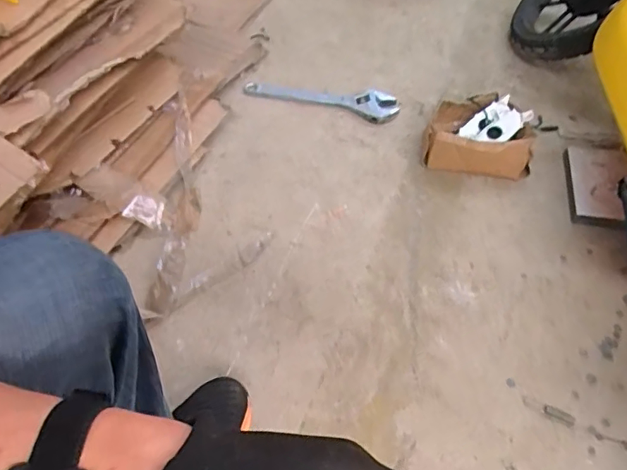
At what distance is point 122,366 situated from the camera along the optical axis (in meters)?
0.356

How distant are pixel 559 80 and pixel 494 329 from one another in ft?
2.340

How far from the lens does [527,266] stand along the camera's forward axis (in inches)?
34.25

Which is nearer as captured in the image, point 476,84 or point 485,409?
point 485,409

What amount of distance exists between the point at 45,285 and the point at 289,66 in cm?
100.8

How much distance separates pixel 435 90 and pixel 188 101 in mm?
547

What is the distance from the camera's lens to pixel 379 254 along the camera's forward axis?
86.7 cm

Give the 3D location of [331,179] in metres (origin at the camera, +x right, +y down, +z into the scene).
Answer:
(0.036, -0.111, 1.002)

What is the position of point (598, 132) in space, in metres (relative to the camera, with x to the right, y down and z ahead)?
(0.602, -0.217, 1.056)

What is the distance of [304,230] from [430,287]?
24.3 centimetres

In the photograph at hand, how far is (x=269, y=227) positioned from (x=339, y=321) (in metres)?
0.227

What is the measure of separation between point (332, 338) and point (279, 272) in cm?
14.9

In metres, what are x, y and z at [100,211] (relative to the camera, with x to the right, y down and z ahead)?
(-0.380, -0.042, 0.894)

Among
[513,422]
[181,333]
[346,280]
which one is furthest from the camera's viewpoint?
[346,280]

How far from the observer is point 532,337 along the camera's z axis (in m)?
0.787

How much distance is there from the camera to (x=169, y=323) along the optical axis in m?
0.793

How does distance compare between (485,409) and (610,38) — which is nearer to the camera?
(485,409)

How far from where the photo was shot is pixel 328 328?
79.8 cm

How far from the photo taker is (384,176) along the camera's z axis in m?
1.014

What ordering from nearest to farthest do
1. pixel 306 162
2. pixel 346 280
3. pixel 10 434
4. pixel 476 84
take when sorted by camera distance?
pixel 10 434, pixel 346 280, pixel 306 162, pixel 476 84

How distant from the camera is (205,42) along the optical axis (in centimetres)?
119.0

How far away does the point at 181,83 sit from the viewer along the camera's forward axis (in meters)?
1.044
